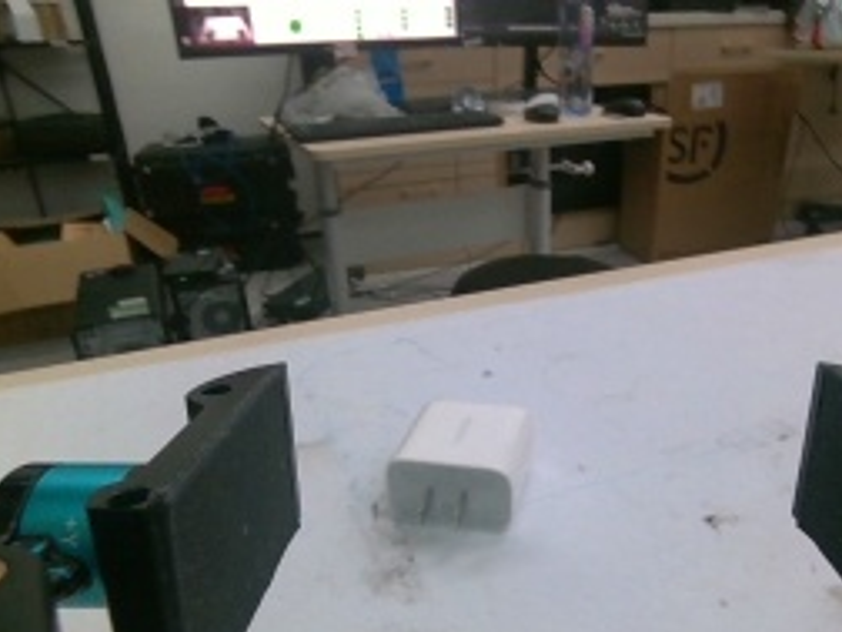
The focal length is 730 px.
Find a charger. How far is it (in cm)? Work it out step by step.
Location: (459, 463)
Edge pixels: (392, 460), (521, 470)
Apparent span = √((521 − 392)² + (470 − 460)²) = 129 px
Real span ≈ 4.7 cm
Distance from the camera = focal length × real span ÷ apparent span = 730 × 4.7 ÷ 129 = 26.6 cm
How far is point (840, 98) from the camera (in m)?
2.53
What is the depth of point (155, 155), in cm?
248.2
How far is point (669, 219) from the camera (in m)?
2.58
